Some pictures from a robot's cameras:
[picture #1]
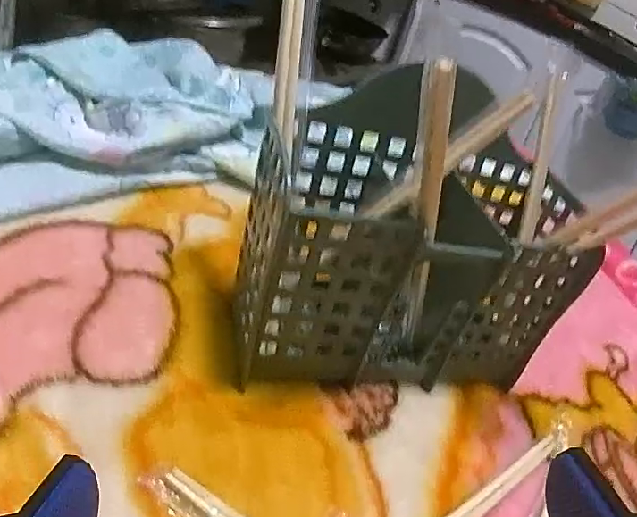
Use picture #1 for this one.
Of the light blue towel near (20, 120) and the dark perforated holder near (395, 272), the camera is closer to the dark perforated holder.
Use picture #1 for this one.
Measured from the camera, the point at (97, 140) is 389mm away.
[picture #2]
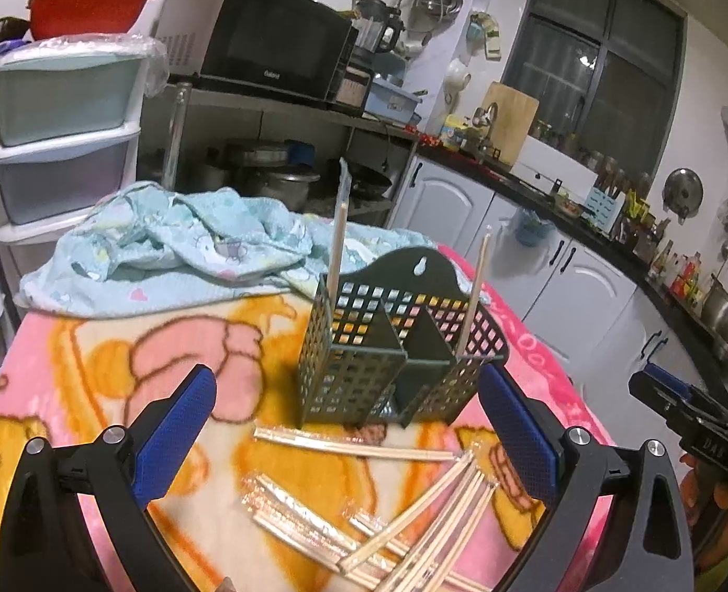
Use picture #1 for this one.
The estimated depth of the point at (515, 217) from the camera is 332mm.
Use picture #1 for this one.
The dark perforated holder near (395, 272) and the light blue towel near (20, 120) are 297mm apart.
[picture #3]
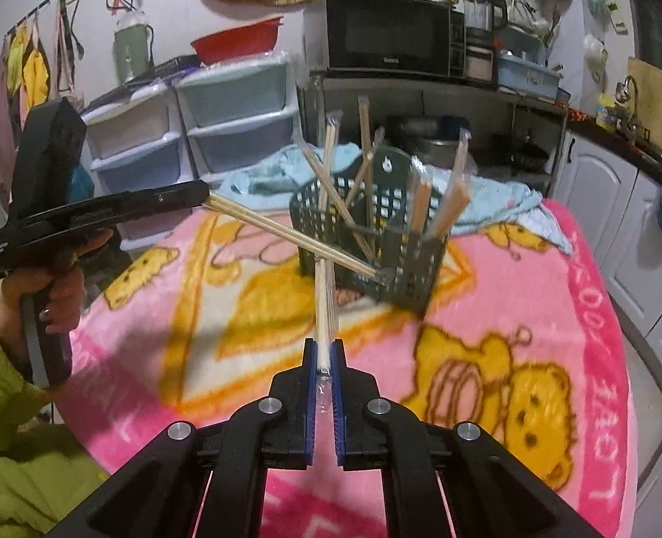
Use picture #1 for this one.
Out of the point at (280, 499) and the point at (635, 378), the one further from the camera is the point at (635, 378).
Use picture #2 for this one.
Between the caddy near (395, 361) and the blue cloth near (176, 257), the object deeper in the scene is the blue cloth.
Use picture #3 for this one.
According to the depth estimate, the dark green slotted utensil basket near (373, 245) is 303mm from the camera.
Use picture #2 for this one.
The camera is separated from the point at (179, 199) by 434mm.
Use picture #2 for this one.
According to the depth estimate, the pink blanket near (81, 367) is 210mm from the camera.
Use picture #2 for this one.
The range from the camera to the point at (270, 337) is 348mm.
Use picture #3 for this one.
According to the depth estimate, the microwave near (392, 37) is 627mm from the camera.
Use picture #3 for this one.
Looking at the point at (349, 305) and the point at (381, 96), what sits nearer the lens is the point at (349, 305).
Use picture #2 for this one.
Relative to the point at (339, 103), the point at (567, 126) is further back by 641mm.
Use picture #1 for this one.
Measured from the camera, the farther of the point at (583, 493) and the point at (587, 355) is the point at (587, 355).
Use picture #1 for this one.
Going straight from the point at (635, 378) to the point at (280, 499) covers 307mm.
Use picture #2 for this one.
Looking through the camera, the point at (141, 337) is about 271mm away.
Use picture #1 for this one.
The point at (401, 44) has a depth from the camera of 1480mm.
